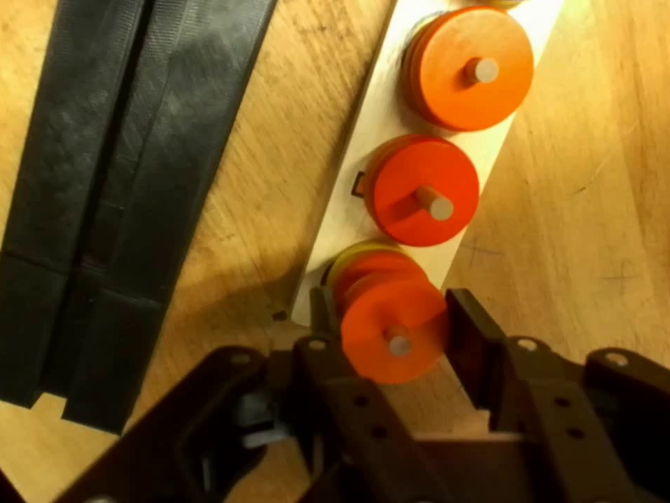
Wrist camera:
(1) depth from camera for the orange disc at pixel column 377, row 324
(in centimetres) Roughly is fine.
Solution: Roughly 17 centimeters
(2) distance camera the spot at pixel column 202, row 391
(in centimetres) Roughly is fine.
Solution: Roughly 10 centimeters
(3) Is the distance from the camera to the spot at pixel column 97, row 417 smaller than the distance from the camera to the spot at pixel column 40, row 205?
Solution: No
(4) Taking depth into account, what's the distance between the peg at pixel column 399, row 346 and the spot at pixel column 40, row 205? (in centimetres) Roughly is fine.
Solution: Roughly 13 centimeters
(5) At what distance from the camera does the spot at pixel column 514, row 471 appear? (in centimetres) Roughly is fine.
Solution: Roughly 9 centimeters
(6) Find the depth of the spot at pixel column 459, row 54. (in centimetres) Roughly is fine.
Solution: Roughly 16 centimeters
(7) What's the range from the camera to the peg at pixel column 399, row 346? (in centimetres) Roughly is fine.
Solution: Roughly 16 centimeters
